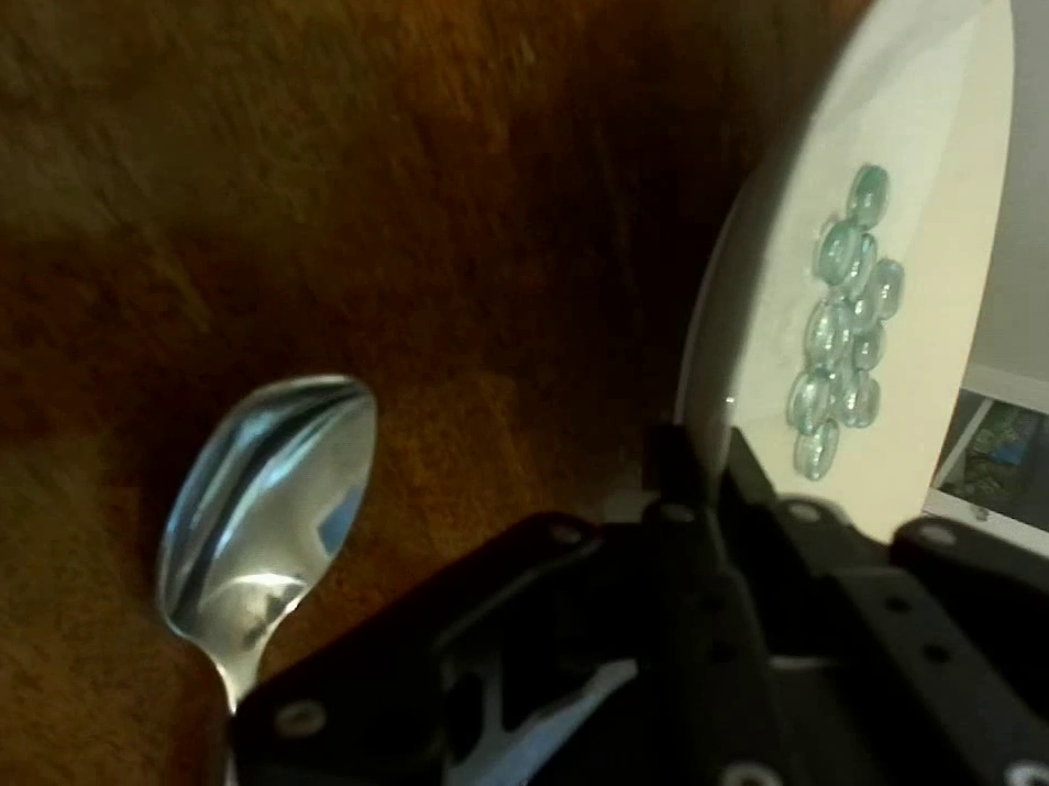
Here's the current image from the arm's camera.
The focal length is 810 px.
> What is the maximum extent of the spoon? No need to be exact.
6 centimeters
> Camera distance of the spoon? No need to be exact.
14 centimeters
